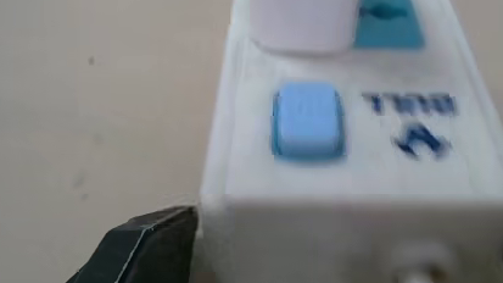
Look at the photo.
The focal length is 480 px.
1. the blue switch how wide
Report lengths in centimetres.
About 1.4cm.
